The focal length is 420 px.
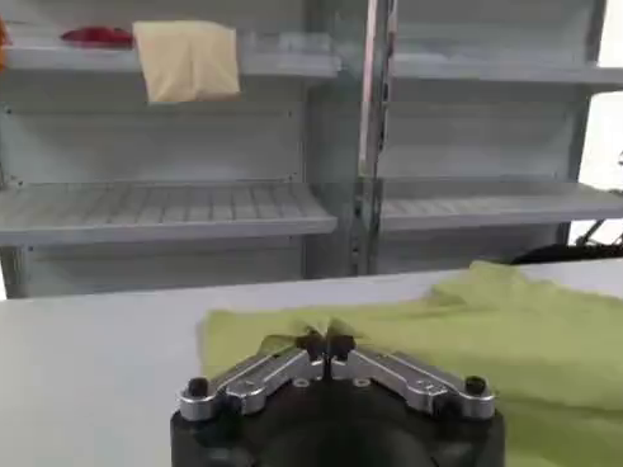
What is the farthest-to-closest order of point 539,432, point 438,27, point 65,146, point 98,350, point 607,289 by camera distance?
point 438,27 → point 65,146 → point 607,289 → point 98,350 → point 539,432

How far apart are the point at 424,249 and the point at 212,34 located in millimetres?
1009

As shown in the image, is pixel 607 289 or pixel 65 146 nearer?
pixel 607 289

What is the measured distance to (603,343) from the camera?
424 mm

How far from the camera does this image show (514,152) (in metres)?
1.497

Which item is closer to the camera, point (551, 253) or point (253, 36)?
point (253, 36)

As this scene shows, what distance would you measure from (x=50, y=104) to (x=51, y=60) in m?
0.381

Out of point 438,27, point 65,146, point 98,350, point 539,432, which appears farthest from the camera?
point 438,27

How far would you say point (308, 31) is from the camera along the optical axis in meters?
1.241

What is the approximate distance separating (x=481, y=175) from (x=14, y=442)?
1.497m

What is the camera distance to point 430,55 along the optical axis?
4.430 feet

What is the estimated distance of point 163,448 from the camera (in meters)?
0.283

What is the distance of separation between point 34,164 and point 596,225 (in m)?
1.969

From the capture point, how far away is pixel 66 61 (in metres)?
0.821

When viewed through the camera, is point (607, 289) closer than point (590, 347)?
No

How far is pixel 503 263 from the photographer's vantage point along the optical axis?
62.18 inches

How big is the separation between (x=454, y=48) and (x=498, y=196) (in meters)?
0.496

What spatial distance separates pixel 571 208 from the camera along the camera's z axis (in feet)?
3.876

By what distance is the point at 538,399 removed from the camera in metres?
0.335

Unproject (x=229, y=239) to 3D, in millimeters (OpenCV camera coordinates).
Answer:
(-264, 18, 1328)

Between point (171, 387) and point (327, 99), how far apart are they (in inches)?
35.13

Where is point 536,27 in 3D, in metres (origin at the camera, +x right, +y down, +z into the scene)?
(0.739, -0.680, 1.404)

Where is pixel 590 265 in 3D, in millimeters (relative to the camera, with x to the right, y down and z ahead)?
(411, 48, 626)
